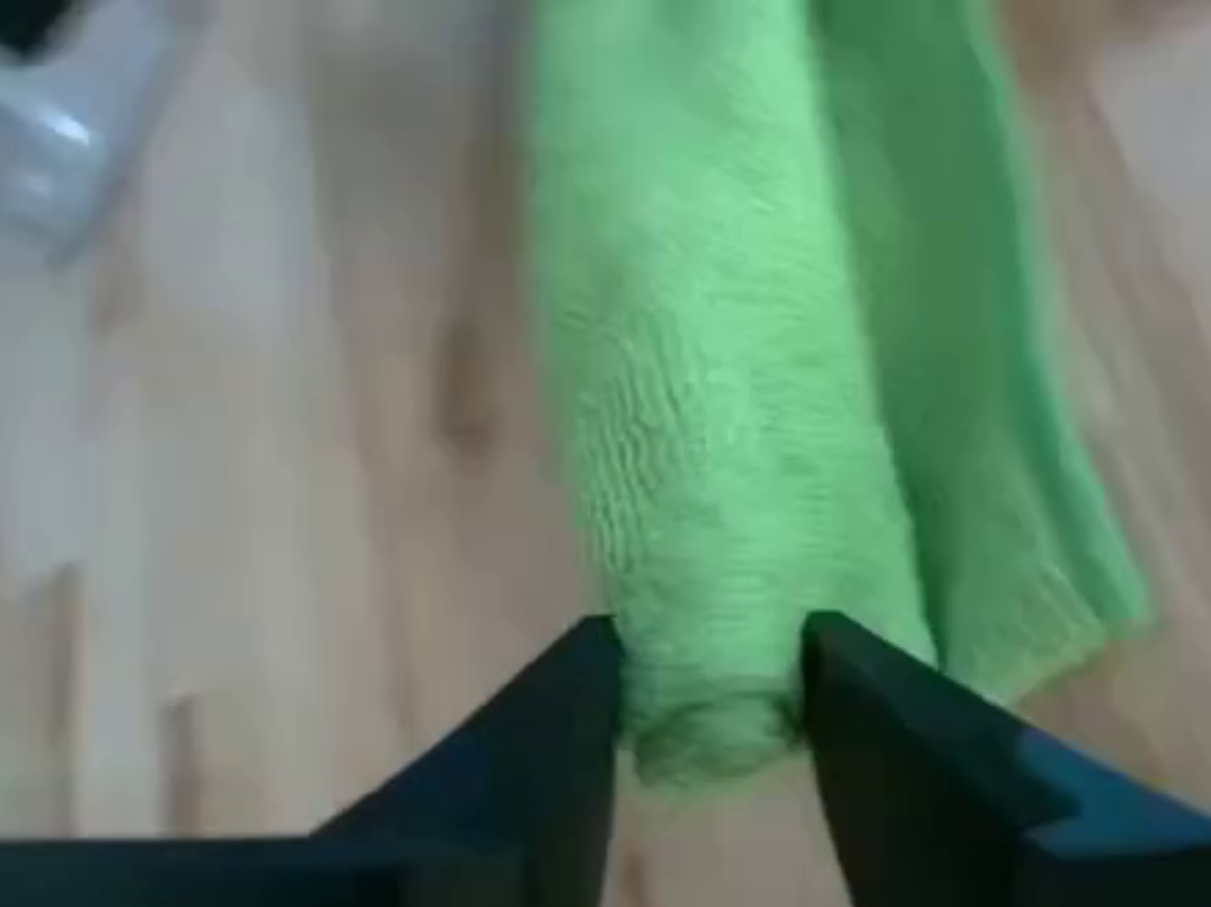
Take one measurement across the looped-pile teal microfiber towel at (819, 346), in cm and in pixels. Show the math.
True size ≈ 7.0 cm
Edges: (554, 408), (1051, 293)
Size in pixels = √((1051 - 554)² + (408 - 293)²) = 510 px
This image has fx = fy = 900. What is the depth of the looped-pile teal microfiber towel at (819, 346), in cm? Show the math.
Distance = focal length × true size / size in pixels = 900 × 7.0 / 510 = 12.4 cm
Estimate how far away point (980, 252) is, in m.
0.127
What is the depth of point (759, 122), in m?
0.126
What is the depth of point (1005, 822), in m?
0.060
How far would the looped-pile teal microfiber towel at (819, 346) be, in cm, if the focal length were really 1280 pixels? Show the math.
Distance = focal length × true size / size in pixels = 1280 × 7.0 / 510 = 17.6 cm
